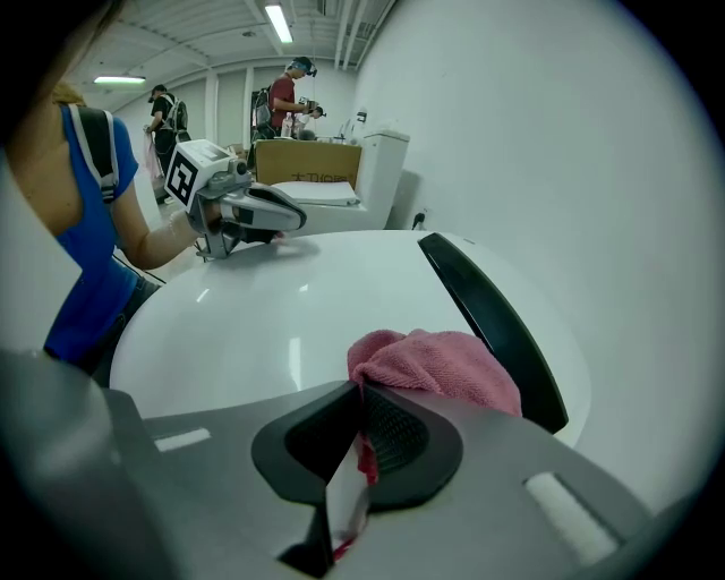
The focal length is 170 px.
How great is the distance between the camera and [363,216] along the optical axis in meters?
0.731

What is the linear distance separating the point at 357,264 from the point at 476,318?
158 mm

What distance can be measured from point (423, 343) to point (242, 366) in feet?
0.481

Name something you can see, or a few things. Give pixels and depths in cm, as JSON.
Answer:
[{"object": "cloth", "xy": [435, 365], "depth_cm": 9.5}]

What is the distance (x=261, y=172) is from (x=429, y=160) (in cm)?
94.3

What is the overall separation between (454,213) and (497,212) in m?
0.163

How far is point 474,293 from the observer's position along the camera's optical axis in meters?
0.178

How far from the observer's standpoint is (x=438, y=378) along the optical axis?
0.297 feet

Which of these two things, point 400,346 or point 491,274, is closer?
point 400,346

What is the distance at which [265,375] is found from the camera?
0.399 feet

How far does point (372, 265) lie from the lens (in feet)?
0.743

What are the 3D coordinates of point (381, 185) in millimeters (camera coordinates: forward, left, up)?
(643, -78, 448)

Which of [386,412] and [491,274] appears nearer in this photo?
[386,412]

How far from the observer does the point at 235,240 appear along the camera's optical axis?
21.3 cm

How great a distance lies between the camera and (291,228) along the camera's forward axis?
0.198 m

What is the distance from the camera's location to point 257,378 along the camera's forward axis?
118 mm

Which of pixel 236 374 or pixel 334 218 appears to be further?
pixel 334 218

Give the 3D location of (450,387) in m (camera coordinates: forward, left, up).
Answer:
(0.086, -0.051, -0.056)
